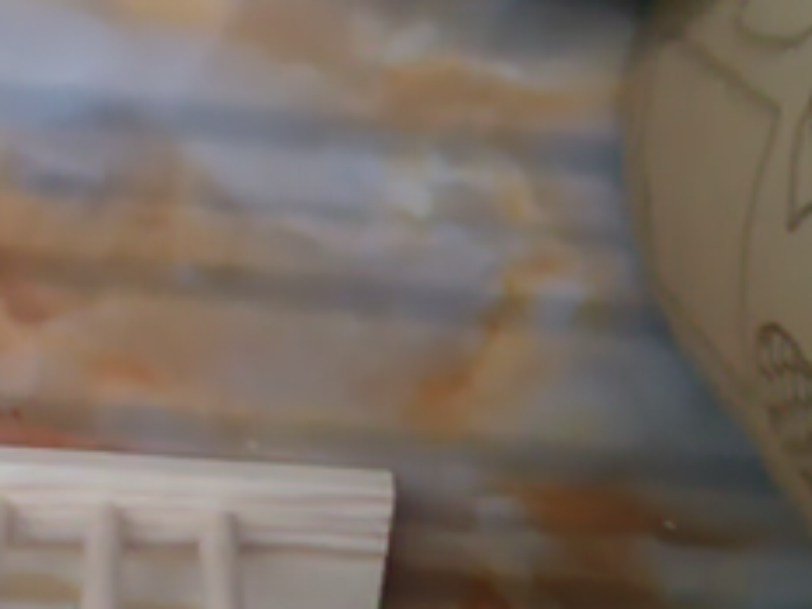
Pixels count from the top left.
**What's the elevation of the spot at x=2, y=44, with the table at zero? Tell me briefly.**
It's 0.0 cm up.

